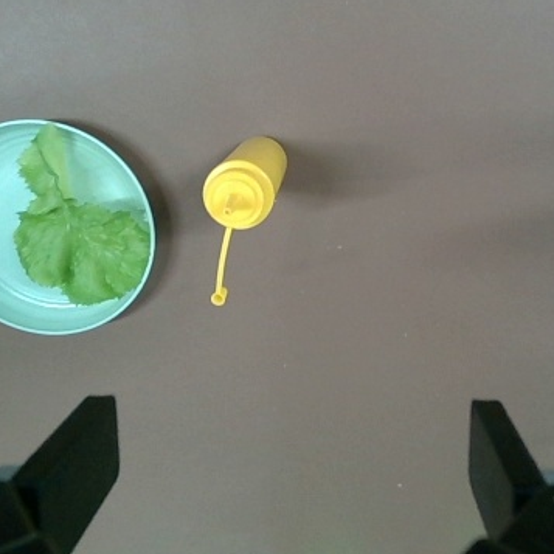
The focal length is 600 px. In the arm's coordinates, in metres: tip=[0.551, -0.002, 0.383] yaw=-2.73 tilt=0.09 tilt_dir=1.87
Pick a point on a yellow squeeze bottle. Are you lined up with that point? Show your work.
Yellow squeeze bottle: at (244, 183)
Going straight down, the gripper lands at: (326, 173)
Error right in the picture ≈ -0.050 m
Error up in the picture ≈ 0.020 m
Picture right, in the arm's axes = (cos(yaw), sin(yaw)) = (cos(-2.73), sin(-2.73)) = (-0.916, -0.400)
Picture up, in the arm's axes = (-sin(yaw), cos(yaw)) = (0.400, -0.916)
Move = error right × picture right + error up × picture up = -0.050 × (-0.916, -0.400) + 0.020 × (0.400, -0.916) = (0.054, 0.002) m
Goal = tip + move = (0.551, -0.002) + (0.054, 0.002) = (0.605, 0.000) m
Length of the move = √(0.054² + 0.002²) = 0.054 m
Lined up (within 0.02 m)? 0.054 ≥ 0.02, so no
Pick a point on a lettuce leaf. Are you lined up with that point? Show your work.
Lettuce leaf: at (84, 250)
Going straight down, the gripper lands at: (326, 173)
Error right in the picture ≈ -0.220 m
Error up in the picture ≈ -0.064 m
Picture right, in the arm's axes = (cos(yaw), sin(yaw)) = (cos(-2.73), sin(-2.73)) = (-0.916, -0.400)
Picture up, in the arm's axes = (-sin(yaw), cos(yaw)) = (0.400, -0.916)
Move = error right × picture right + error up × picture up = -0.220 × (-0.916, -0.400) + (-0.064) × (0.400, -0.916) = (0.176, 0.147) m
Goal = tip + move = (0.551, -0.002) + (0.176, 0.147) = (0.727, 0.145) m
Length of the move = √(0.176² + 0.147²) = 0.229 m
Lined up (within 0.02 m)? 0.229 ≥ 0.02, so no
